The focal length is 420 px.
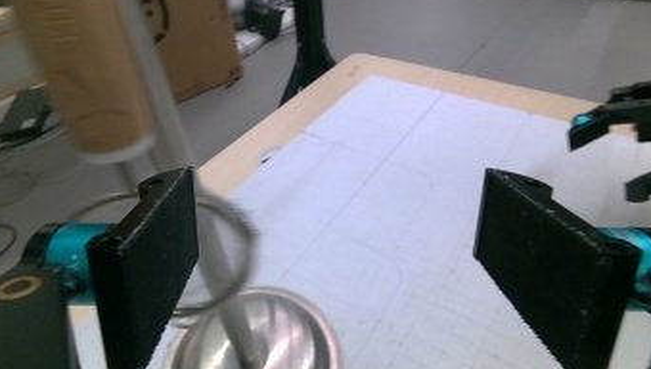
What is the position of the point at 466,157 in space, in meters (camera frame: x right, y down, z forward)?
(0.175, -0.034, 0.533)

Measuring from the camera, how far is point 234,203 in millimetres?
485

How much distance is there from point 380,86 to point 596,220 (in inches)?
13.98

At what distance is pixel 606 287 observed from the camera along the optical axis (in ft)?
0.229

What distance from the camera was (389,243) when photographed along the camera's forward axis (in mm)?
435

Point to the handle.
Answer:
(67,50)

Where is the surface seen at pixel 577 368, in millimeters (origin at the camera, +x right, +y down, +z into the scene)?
(43, 32, 75)

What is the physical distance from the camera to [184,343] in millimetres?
348

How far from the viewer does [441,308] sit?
1.242 ft

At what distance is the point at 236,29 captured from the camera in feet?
7.914

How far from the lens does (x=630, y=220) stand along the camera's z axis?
446 mm

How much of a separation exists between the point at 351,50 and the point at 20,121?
1661 millimetres

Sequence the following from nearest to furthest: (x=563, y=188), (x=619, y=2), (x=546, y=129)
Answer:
(x=563, y=188) < (x=546, y=129) < (x=619, y=2)

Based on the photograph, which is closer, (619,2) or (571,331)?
(571,331)

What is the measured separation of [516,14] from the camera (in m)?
2.512

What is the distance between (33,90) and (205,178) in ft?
6.657

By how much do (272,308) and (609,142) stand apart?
0.467 metres

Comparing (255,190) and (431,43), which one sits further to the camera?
(431,43)
